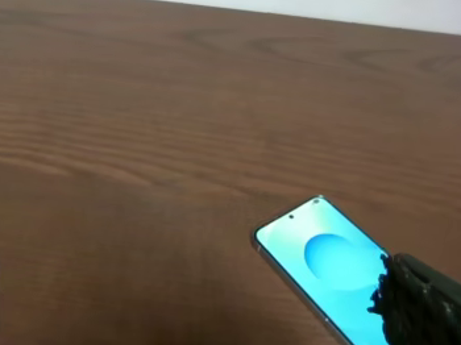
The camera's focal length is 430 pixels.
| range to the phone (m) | 0.275 |
